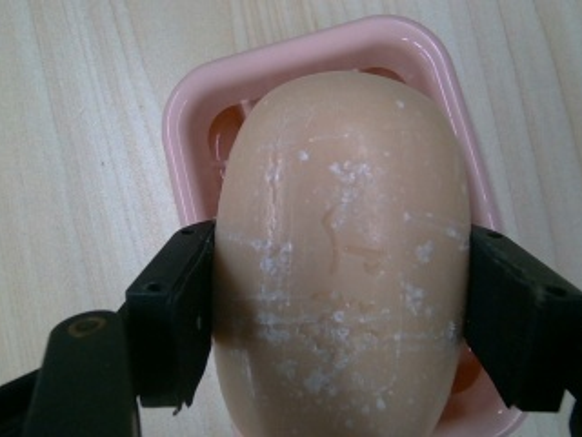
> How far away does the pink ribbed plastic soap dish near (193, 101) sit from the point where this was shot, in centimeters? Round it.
~11 centimeters.
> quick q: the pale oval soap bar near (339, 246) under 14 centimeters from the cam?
Yep.
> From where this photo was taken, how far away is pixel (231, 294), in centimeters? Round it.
~8 centimeters.
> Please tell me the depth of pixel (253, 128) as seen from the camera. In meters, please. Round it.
~0.08 meters.
